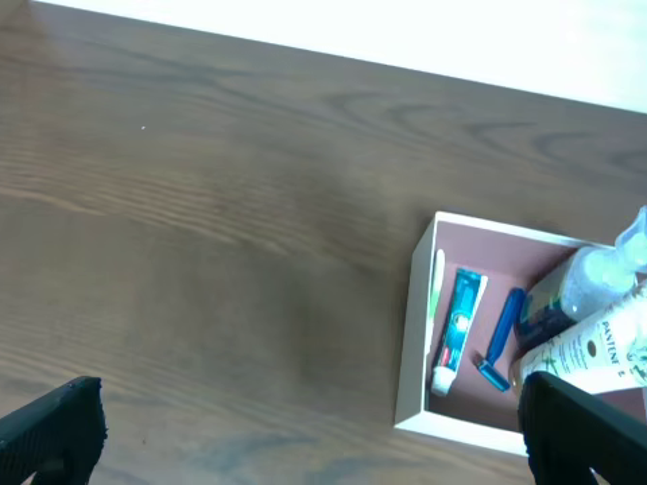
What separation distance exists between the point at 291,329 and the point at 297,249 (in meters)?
0.093

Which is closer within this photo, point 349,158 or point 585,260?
point 585,260

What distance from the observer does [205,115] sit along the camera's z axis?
0.587m

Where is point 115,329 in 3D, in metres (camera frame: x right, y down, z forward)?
(-0.213, 0.089, 0.436)

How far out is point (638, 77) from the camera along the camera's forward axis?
61.9 centimetres

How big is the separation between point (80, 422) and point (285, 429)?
1.144ft

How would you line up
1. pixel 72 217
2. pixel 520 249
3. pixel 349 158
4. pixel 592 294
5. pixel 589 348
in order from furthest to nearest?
1. pixel 349 158
2. pixel 72 217
3. pixel 520 249
4. pixel 592 294
5. pixel 589 348

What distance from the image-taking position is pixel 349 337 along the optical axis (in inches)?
17.91

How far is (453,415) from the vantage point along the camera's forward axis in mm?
423

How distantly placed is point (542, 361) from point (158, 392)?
1.173 ft

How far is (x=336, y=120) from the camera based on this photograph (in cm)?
60.1

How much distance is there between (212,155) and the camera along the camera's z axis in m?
0.554

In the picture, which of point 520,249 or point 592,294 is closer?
point 592,294

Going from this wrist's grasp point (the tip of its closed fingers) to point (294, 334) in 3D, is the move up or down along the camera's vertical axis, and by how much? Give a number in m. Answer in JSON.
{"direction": "down", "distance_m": 0.061}

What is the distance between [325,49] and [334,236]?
32.6 cm

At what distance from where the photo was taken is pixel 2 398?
39.5 centimetres

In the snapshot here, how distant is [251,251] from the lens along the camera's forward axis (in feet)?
1.615

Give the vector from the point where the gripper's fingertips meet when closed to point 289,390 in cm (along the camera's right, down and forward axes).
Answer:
(-2.9, 11.0, 32.9)

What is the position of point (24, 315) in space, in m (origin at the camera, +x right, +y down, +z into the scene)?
(-0.308, 0.076, 0.434)

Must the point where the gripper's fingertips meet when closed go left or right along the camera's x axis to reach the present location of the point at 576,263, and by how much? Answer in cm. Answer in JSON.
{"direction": "right", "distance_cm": 22.4}

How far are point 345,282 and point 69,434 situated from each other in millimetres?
409

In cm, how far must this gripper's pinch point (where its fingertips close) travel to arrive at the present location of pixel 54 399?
4.8

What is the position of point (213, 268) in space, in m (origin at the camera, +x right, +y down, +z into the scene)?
(-0.122, 0.029, 0.478)

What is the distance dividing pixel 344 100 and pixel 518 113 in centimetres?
25.1

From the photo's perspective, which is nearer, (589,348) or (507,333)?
(589,348)

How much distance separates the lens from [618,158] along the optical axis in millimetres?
613

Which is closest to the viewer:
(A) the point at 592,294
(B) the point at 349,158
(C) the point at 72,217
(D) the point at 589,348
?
(D) the point at 589,348
